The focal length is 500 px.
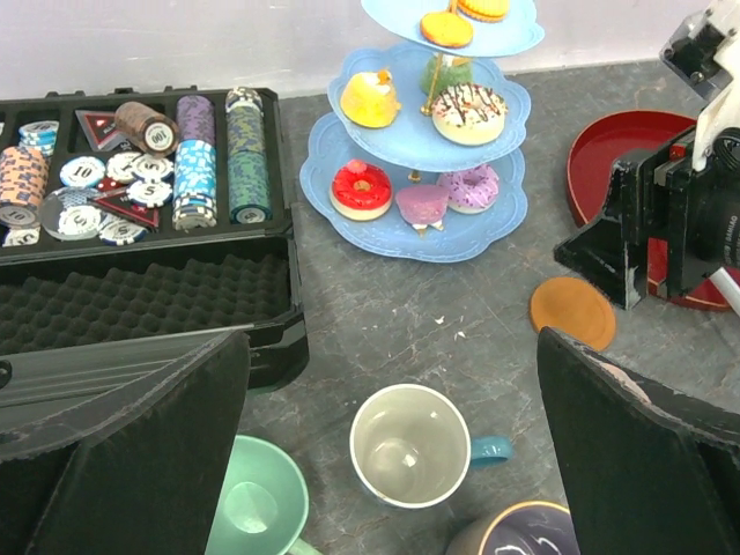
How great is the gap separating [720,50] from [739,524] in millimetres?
246

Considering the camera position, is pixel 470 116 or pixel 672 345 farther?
pixel 672 345

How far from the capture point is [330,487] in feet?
1.352

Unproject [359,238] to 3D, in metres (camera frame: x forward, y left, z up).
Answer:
(0.521, 0.011, 0.040)

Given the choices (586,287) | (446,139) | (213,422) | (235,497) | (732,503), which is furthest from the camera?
(586,287)

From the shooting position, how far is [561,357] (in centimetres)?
12.4

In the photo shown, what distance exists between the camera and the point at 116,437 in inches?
3.14

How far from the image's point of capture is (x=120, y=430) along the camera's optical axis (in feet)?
0.267

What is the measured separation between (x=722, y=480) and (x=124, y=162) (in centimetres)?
54.3

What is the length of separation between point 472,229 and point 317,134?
0.708 feet

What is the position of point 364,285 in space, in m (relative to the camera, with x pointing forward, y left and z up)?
(0.513, 0.005, -0.008)

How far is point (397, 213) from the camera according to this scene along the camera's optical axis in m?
0.551

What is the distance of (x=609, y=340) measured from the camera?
1.606ft

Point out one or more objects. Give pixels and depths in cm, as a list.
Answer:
- table [419, 337]: 48.6 cm
- tiered stand [409, 243]: 53.0 cm

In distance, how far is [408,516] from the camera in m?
0.404

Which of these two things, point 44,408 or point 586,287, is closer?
point 44,408

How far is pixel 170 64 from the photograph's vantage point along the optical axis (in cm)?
61.0

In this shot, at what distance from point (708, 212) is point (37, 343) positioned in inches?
17.73
